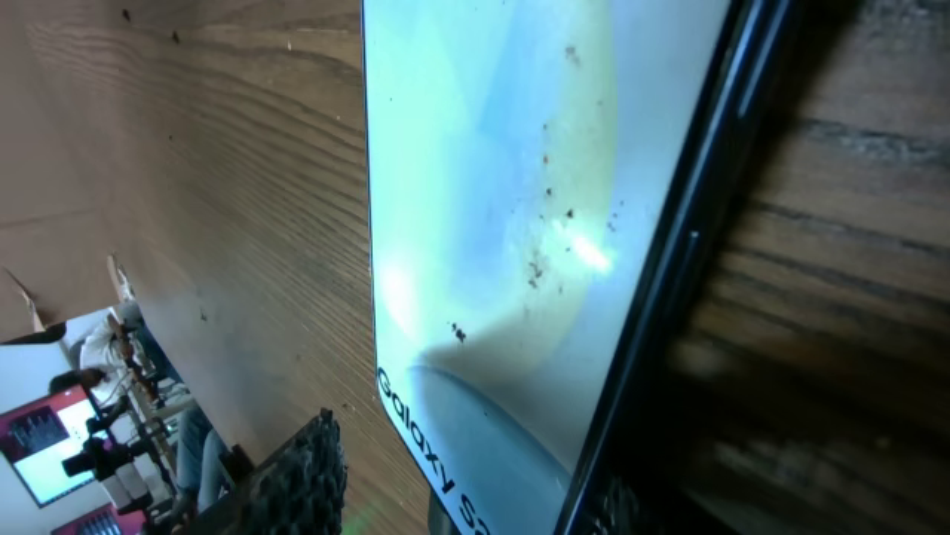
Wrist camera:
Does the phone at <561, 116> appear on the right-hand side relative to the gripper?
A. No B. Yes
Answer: B
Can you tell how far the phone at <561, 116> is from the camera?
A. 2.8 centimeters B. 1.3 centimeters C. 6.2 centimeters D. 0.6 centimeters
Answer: C
